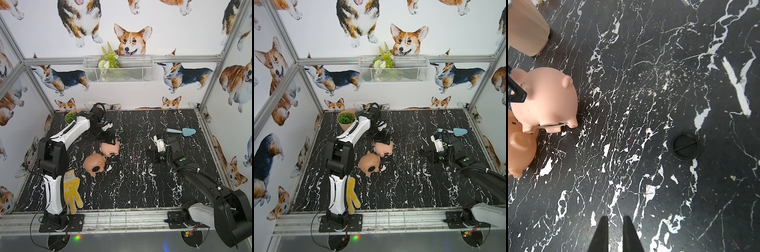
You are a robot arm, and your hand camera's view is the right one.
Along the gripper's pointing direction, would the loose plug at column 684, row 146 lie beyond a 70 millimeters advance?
Yes
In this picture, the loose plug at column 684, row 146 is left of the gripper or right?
right
